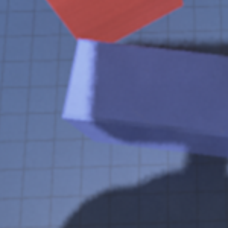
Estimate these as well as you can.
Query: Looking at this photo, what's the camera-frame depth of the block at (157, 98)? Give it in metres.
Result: 0.133 metres
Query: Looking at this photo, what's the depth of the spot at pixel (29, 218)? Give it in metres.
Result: 0.169 metres
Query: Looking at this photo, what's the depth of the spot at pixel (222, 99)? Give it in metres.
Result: 0.129 metres
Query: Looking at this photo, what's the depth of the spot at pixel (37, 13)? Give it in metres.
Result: 0.189 metres
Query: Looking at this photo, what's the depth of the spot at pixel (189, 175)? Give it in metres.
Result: 0.159 metres
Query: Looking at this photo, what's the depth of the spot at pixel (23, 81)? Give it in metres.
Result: 0.183 metres
